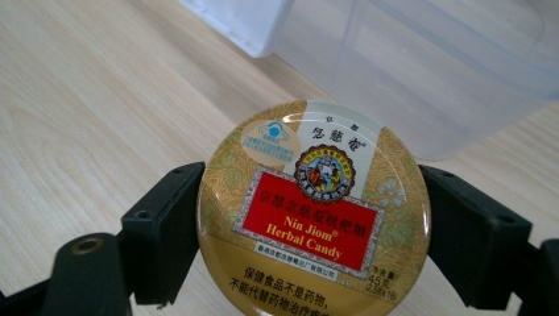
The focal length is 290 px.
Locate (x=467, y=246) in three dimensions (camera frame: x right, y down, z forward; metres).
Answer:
(0.045, 0.021, 0.068)

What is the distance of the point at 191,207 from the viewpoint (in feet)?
0.259

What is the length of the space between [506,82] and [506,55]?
0.079 ft

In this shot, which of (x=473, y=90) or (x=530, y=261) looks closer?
(x=530, y=261)

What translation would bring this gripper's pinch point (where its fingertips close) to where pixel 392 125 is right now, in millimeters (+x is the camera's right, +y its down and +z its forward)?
(71, -29, 88)

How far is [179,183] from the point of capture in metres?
0.077

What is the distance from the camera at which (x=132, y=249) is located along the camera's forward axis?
62mm

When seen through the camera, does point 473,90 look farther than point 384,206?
Yes

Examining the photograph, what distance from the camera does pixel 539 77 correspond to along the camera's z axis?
0.702 ft

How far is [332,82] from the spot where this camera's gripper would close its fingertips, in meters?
0.121

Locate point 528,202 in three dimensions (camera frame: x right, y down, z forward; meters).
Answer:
(0.162, 0.029, 0.185)

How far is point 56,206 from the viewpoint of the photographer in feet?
0.591

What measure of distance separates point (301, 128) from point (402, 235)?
0.037 metres

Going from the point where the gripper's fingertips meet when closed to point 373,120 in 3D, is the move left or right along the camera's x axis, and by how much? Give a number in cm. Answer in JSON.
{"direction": "right", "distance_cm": 1.7}

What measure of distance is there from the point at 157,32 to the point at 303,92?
0.414 ft

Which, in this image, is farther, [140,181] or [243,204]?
[140,181]

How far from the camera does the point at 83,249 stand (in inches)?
2.36

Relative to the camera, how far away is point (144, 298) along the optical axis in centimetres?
6.5

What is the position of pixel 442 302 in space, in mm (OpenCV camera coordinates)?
(95, 84, 165)

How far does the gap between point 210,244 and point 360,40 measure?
206mm

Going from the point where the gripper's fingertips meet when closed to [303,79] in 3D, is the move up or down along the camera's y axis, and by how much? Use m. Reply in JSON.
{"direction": "up", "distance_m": 0.064}

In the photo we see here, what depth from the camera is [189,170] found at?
0.280 feet

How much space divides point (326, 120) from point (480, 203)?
0.042 m

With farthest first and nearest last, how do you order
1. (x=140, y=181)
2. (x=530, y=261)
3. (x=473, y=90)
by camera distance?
(x=473, y=90)
(x=140, y=181)
(x=530, y=261)

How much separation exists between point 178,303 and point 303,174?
0.135 meters

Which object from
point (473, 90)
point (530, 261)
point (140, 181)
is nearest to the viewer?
point (530, 261)

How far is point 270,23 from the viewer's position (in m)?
0.145
